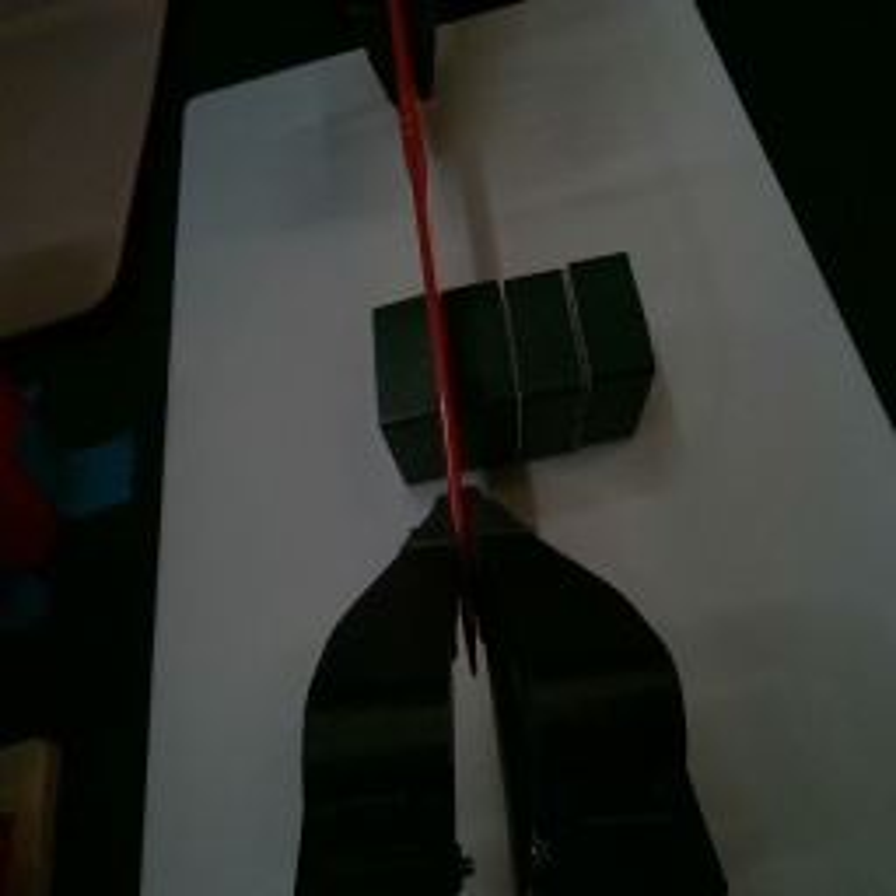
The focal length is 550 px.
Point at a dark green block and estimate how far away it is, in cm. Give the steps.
Position in the image: (551, 383)
Edges: (520, 366), (579, 360)
Apparent size = √((579 - 520)² + (366 - 360)²) = 59 px
Actual size ≈ 1.9 cm
Distance from the camera = focal length · actual size / apparent size = 550 · 1.9 / 59 = 17.7 cm
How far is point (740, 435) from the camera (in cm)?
20.3
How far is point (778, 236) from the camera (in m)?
0.23
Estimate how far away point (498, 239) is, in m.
0.24
